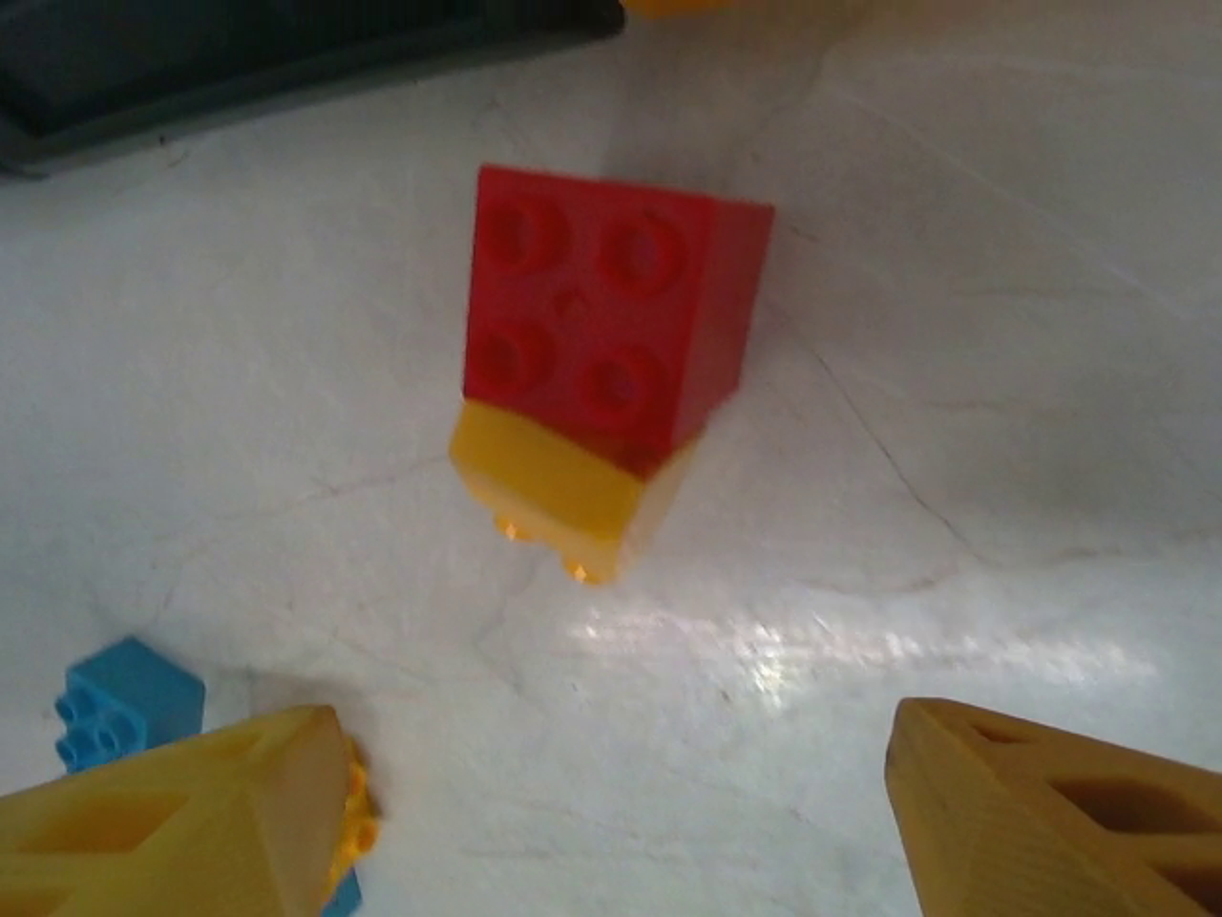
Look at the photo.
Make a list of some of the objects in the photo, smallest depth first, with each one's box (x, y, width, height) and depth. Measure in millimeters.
1. red toy block: [464, 166, 311, 302]; 93 mm
2. yellow toy block: [451, 401, 244, 184]; 113 mm
3. black plastic tray: [0, 0, 624, 176]; 118 mm
4. blue toy block: [55, 638, 151, 136]; 201 mm

